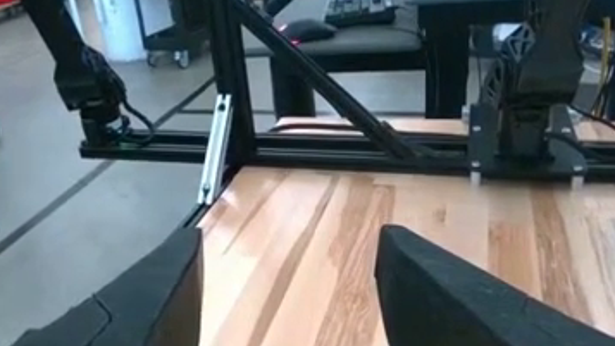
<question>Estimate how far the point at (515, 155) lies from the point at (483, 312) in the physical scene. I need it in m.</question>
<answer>0.659 metres</answer>
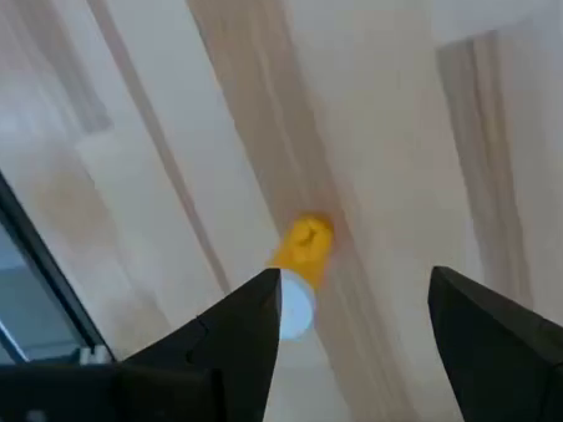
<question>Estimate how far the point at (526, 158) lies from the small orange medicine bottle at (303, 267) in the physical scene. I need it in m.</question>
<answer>0.099 metres</answer>
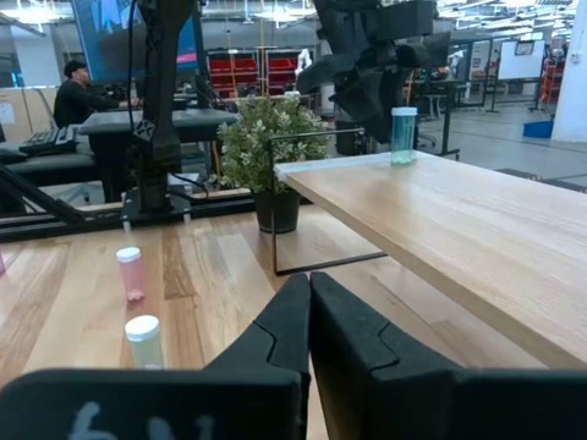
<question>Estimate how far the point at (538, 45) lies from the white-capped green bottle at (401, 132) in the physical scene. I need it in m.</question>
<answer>4.751 metres</answer>
